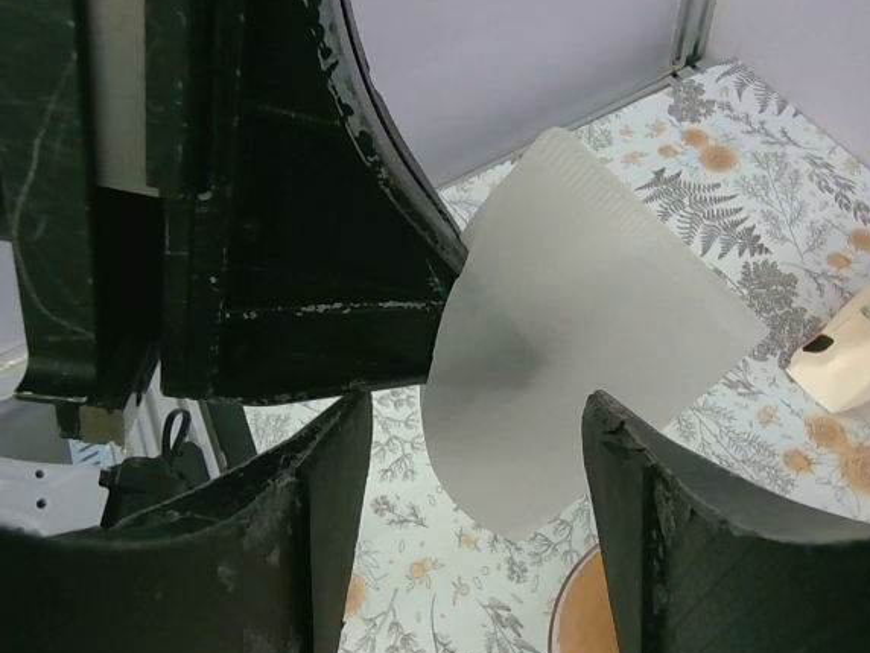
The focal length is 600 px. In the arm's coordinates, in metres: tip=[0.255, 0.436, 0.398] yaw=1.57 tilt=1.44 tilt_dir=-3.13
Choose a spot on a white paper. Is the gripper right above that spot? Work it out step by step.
White paper: at (580, 296)
Going straight down, the gripper lands at: (480, 426)
Offset right in the picture ≈ 0.028 m
Offset up in the picture ≈ 0.022 m
Picture right, in the arm's axes = (cos(yaw), sin(yaw)) = (cos(1.57), sin(1.57)) = (0.001, 1.000)
Picture up, in the arm's axes = (-sin(yaw), cos(yaw)) = (-1.000, 0.001)
Move = offset right × picture right + offset up × picture up = 0.028 × (0.001, 1.000) + 0.022 × (-1.000, 0.001) = (-0.022, 0.028) m
Target = tip + move = (0.255, 0.436) + (-0.022, 0.028) = (0.233, 0.464) m
Distance to move = √((-0.022)² + 0.028²) = 0.036 m
Lined up (within 0.02 m)? 0.036 ≥ 0.02, so no
